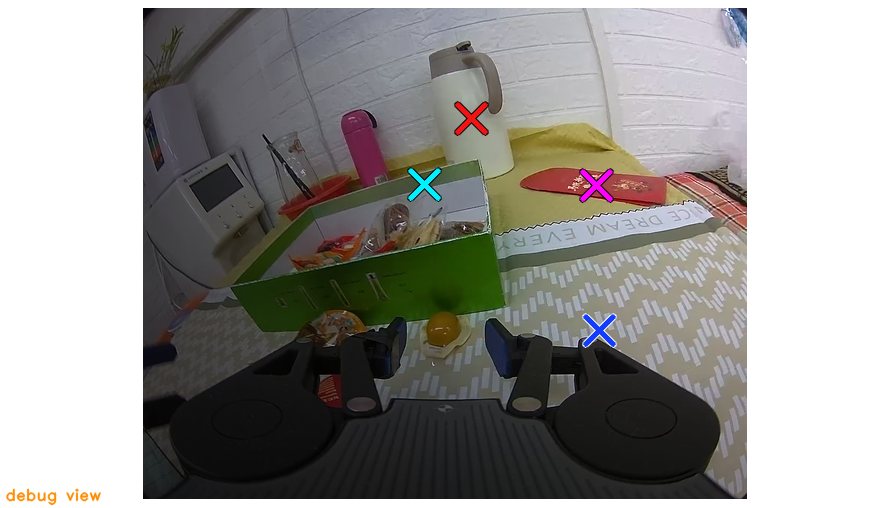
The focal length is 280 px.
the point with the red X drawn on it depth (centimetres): 44.3
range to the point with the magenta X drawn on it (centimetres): 35.2
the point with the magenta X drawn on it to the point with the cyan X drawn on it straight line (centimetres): 24.3
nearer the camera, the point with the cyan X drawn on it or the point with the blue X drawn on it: point with the blue X drawn on it
